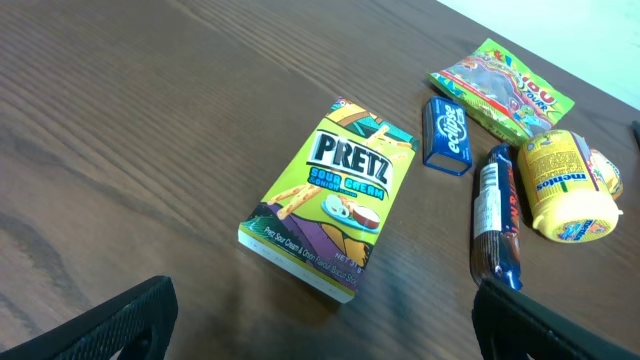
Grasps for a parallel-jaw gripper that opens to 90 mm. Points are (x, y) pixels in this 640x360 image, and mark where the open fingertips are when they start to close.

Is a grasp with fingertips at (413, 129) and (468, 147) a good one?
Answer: Yes

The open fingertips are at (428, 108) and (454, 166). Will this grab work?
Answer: No

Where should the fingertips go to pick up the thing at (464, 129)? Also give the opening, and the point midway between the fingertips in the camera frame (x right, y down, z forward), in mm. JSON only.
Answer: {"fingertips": [[404, 123], [475, 147]], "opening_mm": 77, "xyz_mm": [117, -45, 320]}

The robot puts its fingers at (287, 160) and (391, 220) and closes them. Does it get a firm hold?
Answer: Yes

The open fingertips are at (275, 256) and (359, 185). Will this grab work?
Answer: No

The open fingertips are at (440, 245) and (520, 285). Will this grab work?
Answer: No

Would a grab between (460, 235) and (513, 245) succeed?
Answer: Yes

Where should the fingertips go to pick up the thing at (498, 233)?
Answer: [[452, 193], [521, 231]]

